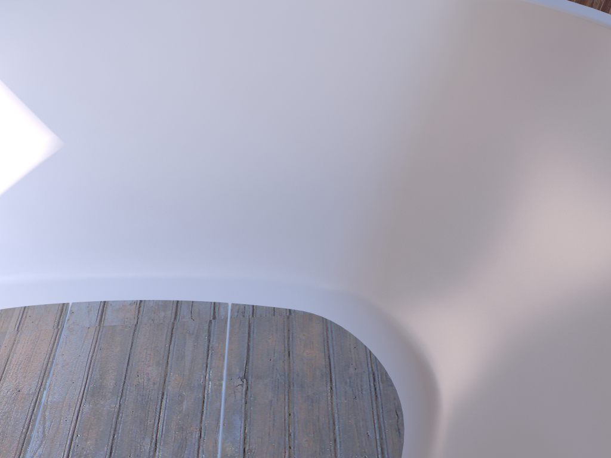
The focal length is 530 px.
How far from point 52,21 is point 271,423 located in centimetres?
86

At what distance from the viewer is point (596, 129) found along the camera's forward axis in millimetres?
776

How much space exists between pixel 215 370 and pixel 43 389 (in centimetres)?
38

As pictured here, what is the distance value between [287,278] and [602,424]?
27.7 inches

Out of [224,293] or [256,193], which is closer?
[256,193]

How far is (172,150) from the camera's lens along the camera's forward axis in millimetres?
1101

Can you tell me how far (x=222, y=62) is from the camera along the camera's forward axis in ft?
3.18

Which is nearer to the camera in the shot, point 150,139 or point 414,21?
point 414,21

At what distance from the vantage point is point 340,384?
1.11 m

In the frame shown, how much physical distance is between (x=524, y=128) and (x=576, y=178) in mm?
114

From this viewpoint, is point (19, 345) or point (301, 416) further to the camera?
point (19, 345)

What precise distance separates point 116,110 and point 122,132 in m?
0.05

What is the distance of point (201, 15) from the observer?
92cm

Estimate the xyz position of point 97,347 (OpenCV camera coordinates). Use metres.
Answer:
(-0.47, 0.27, 1.20)

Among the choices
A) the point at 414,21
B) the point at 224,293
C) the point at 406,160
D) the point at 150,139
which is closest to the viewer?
the point at 414,21

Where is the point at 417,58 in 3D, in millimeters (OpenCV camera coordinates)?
(191, -291, 900)

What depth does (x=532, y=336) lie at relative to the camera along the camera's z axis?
0.90 metres

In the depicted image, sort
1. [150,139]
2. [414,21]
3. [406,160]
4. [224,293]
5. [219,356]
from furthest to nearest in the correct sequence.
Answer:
[224,293], [219,356], [150,139], [406,160], [414,21]

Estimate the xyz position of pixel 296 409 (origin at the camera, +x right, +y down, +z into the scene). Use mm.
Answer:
(-19, 370, 1085)

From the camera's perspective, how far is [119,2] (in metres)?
0.92

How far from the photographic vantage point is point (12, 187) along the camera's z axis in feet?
3.84

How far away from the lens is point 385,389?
1098mm

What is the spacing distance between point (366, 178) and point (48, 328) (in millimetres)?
820
